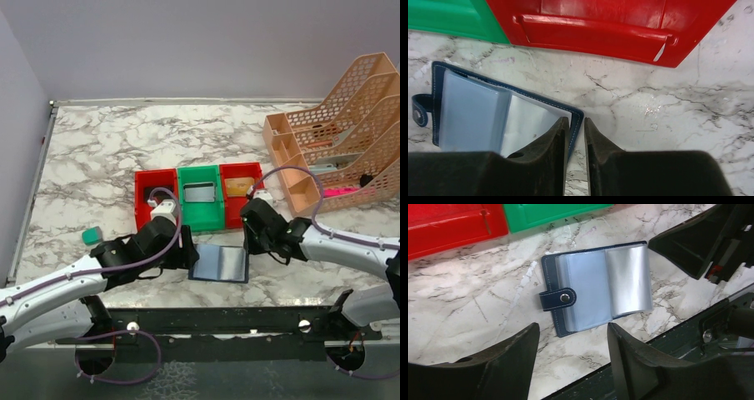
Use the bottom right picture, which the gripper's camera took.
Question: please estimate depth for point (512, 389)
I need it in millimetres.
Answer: 88

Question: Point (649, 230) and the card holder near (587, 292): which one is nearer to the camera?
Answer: card holder near (587, 292)

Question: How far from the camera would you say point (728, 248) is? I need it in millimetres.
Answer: 161

